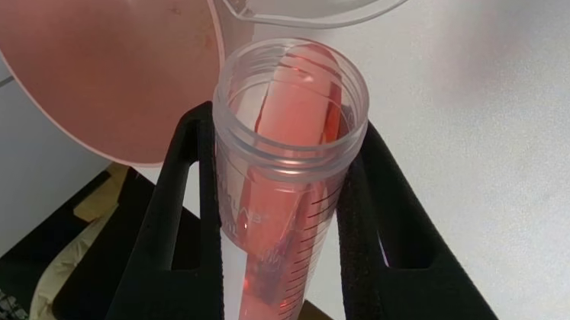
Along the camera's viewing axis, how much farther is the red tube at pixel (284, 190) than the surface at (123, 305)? 1.3 inches
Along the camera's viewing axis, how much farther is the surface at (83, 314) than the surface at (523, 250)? 19.2 inches
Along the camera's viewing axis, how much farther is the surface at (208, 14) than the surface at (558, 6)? 2.3 inches
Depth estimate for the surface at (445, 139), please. 10.0 inches
